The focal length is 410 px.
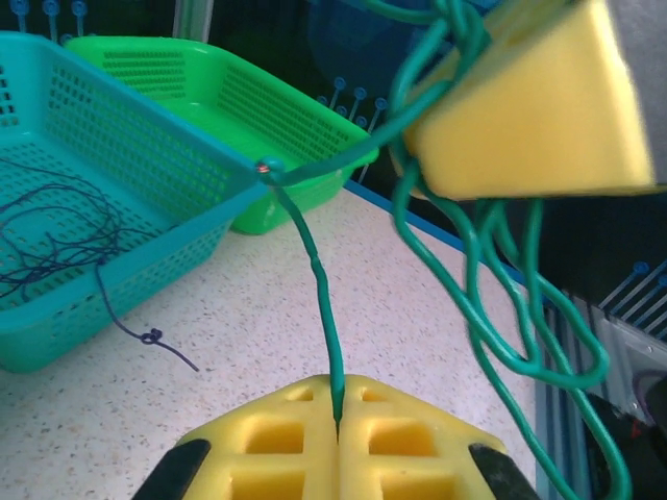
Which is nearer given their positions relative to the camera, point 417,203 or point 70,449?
point 70,449

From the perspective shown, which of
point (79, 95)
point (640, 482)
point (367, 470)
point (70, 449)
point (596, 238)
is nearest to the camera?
point (367, 470)

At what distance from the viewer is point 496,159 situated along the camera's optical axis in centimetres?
7.5

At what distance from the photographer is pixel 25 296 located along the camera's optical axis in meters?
0.320

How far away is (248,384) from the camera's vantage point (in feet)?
1.093

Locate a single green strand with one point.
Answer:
(322,302)

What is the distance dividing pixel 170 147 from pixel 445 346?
0.360m

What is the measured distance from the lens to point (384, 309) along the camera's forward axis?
18.04 inches

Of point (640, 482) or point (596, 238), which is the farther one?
point (596, 238)

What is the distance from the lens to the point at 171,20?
0.646 meters

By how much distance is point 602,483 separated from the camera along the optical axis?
0.375 meters

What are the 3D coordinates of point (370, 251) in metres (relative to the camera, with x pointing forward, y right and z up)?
(0.538, 0.049, -0.003)

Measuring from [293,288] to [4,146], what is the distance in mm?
355

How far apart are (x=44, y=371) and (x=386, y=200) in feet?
1.693

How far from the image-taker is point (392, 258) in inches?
21.36

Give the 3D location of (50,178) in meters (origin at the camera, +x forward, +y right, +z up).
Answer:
(0.430, -0.303, 0.076)

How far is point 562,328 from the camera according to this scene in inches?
22.14

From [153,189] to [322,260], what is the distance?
20.4cm
